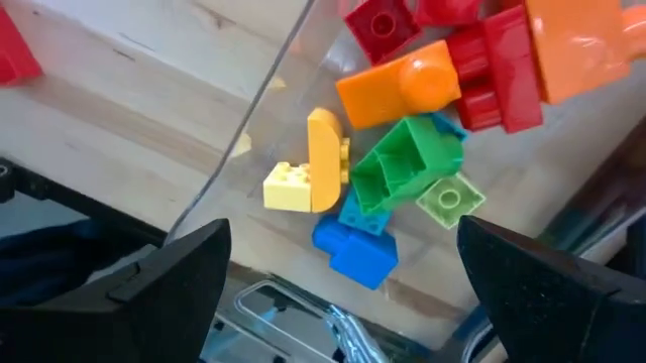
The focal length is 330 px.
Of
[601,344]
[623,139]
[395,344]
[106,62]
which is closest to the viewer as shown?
[601,344]

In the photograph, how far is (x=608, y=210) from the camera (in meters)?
0.204

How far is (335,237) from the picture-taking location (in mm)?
229

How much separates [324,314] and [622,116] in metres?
0.260

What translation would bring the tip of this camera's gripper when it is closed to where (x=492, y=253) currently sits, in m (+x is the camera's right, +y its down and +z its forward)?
(0.036, 0.002, -0.019)

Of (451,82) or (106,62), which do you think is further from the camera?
(106,62)

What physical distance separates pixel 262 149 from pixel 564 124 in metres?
0.204

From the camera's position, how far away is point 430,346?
0.971 feet

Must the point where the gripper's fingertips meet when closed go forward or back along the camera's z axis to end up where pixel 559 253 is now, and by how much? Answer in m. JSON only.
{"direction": "back", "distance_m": 0.031}

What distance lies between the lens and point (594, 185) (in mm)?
216

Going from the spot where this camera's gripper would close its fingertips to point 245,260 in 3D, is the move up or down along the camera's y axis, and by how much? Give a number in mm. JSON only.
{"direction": "down", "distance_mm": 52}

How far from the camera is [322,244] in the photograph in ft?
0.765

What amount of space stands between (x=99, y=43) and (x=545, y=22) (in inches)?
10.92

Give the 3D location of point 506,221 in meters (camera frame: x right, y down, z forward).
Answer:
(0.136, 0.030, 0.241)

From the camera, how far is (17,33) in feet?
0.773

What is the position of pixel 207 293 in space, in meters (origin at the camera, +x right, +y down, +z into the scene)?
(-0.031, 0.031, 0.088)

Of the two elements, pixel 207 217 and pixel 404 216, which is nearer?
pixel 404 216

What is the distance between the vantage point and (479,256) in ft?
0.312

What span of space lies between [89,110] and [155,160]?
2.44 inches

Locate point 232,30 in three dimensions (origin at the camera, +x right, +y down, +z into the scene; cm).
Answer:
(-5.9, -9.8, 21.6)

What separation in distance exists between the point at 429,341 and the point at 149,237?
0.875 ft

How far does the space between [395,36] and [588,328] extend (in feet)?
0.528

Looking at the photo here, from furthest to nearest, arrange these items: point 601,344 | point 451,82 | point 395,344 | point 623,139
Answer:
point 395,344
point 623,139
point 451,82
point 601,344

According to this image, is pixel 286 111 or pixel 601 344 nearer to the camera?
pixel 601 344

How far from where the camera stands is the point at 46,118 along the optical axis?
261 millimetres

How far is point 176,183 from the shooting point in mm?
268

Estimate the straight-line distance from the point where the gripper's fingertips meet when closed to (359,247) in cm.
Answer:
12.1
